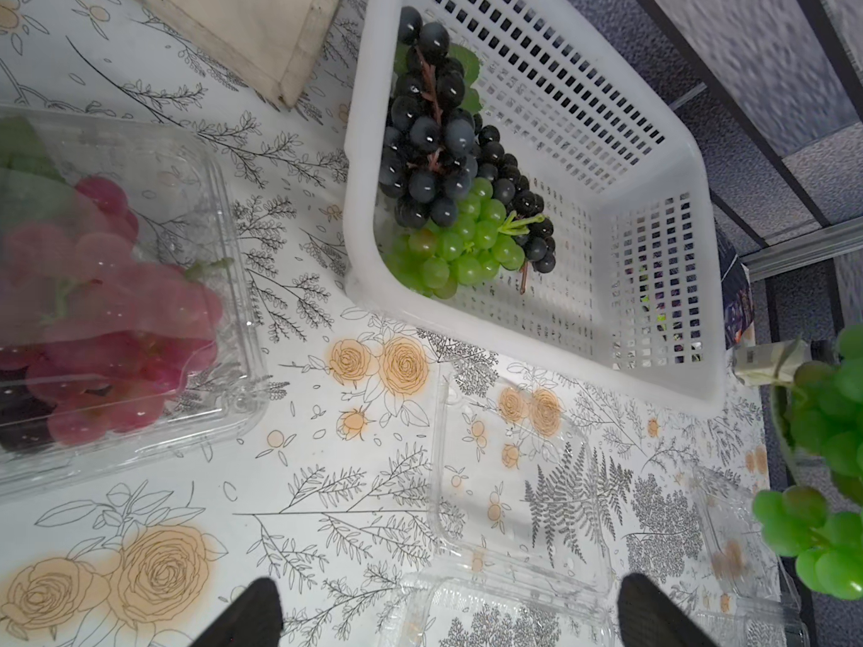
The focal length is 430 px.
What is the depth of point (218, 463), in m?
0.227
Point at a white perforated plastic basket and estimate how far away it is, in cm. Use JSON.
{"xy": [620, 319], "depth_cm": 42.6}
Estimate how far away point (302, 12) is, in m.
0.253
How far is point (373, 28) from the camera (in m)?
0.204
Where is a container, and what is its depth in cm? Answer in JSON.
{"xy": [45, 346], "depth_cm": 14.2}
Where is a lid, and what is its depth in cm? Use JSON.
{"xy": [515, 511], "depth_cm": 34.0}
